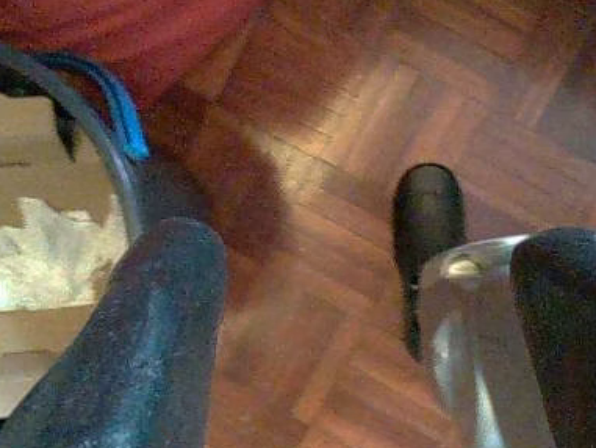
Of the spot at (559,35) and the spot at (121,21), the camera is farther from the spot at (559,35).
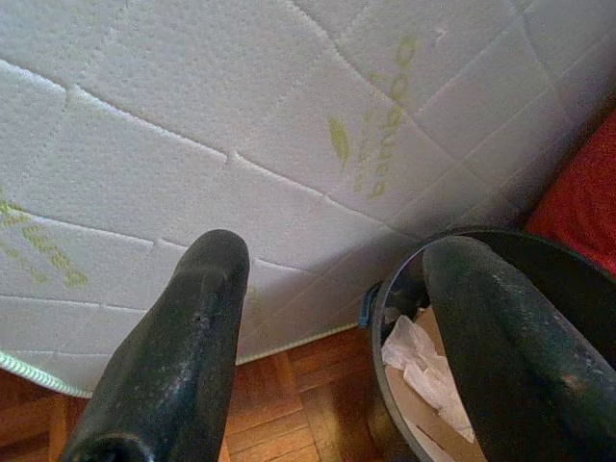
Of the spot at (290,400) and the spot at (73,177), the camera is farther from the spot at (290,400).
